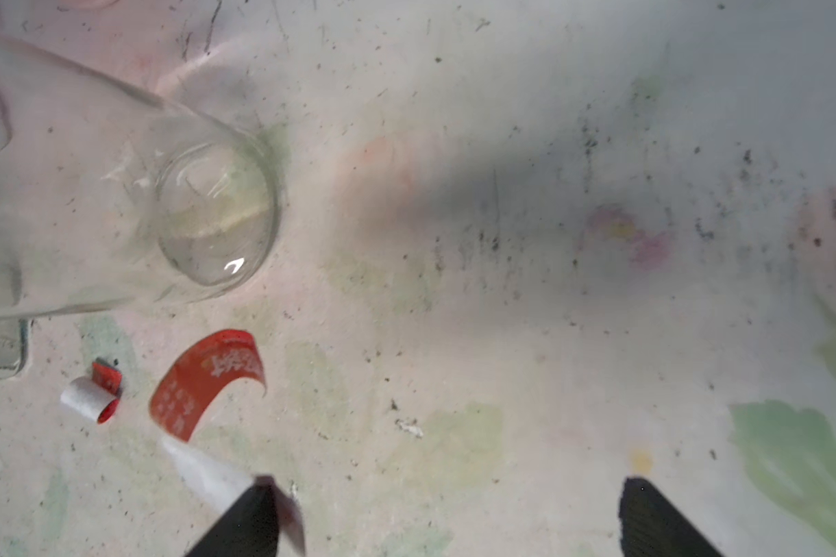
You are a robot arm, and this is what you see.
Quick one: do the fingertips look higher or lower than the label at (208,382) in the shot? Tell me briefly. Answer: In the shot, the fingertips appear lower than the label at (208,382).
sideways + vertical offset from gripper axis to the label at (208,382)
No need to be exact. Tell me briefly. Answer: Go 11 cm left and 6 cm down.
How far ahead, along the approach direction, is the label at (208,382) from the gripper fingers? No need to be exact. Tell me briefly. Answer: Approximately 10 cm.
